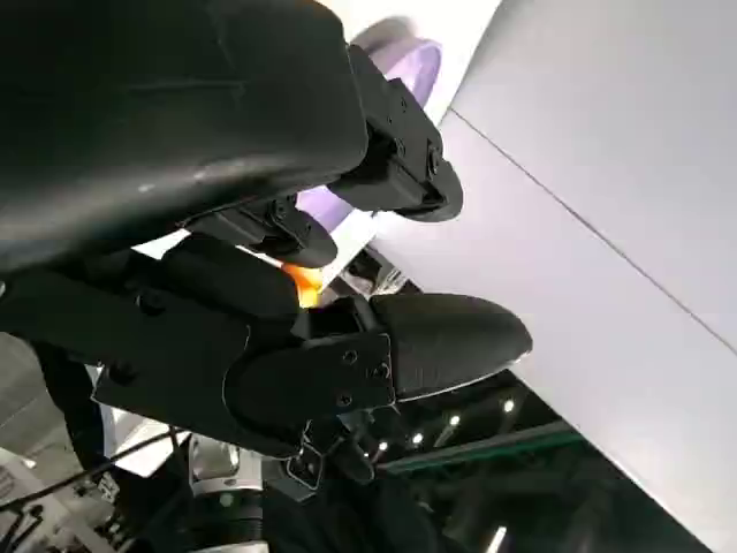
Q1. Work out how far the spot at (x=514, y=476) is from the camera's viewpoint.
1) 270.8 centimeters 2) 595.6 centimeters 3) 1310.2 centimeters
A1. 1

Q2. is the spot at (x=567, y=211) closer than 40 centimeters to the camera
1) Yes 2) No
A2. 2

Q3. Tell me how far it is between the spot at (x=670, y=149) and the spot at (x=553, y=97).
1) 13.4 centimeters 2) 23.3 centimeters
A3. 1

